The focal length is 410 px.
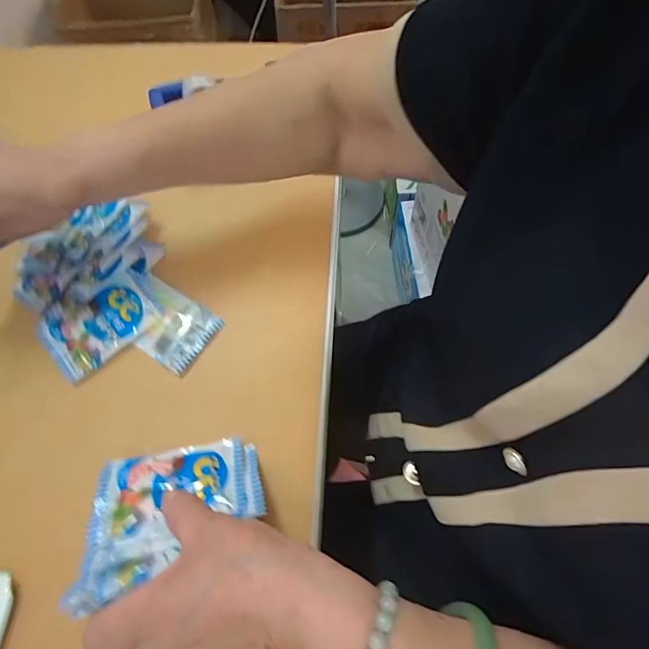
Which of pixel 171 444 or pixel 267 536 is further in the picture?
pixel 171 444

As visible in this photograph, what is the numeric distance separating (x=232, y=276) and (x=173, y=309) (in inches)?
2.84

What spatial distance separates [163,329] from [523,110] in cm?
32.7

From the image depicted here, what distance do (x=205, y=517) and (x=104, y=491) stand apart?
0.315 ft

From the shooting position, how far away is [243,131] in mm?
334

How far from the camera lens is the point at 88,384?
1.209 ft

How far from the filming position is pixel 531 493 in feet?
0.781

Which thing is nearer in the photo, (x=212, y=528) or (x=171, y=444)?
(x=212, y=528)

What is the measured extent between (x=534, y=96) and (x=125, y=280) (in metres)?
0.361

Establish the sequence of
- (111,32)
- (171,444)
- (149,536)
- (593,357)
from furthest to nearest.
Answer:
(111,32) → (171,444) → (149,536) → (593,357)

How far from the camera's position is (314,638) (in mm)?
211

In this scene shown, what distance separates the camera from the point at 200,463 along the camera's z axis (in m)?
0.314

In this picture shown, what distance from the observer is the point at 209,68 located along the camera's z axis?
2.035ft

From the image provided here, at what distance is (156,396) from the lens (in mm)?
362

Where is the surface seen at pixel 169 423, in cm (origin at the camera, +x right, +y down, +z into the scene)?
(-13.2, 8.4, 35.1)

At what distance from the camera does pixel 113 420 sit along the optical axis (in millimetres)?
353

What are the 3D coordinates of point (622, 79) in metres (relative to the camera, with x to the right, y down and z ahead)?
(0.125, -0.102, 0.173)

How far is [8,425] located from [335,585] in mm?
311

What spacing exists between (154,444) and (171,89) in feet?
1.211

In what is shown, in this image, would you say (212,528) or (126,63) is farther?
(126,63)

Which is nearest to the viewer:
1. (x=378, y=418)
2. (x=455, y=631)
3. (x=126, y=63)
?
(x=455, y=631)

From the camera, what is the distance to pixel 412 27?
0.253m

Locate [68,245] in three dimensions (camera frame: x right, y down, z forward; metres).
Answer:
(-0.256, -0.078, 0.412)
